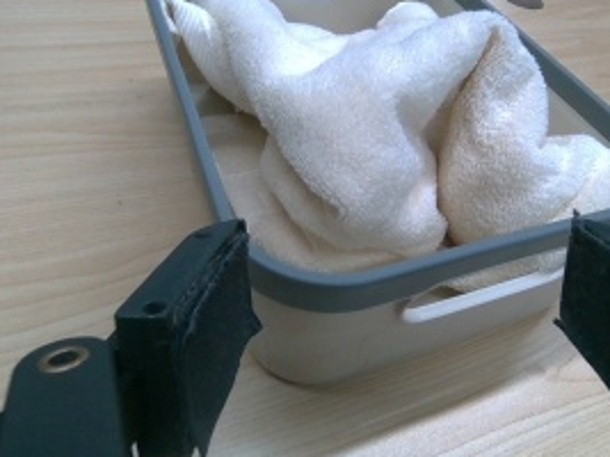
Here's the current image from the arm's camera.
Prompt: From the camera's point of view, is the grey-rimmed rectangular plastic basket at (467, 257) more than 0.12 m away? Answer in JSON.
Response: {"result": true}

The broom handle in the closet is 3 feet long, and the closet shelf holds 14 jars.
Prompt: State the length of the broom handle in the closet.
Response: 3 feet

Prompt: is the crumpled cream terry towel at (384, 131) behind the spot at pixel (142, 181) depth-wise
Answer in JSON.
Response: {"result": false}

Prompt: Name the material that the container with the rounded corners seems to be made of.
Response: Plastic

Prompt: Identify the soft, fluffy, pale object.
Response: It is a cream or white terry towel.

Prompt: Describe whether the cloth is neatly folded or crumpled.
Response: The cloth is crumpled in a loose heap.

Prompt: How far back from the lens is the spot at pixel (453, 115), in m? A rough figure will do. Answer in JSON.
Response: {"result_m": 0.22}

Prompt: what is distance of the spot at pixel (71, 17) to the camera
Report lengths in m. A rough figure will do. Answer in JSON.
Response: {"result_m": 0.40}

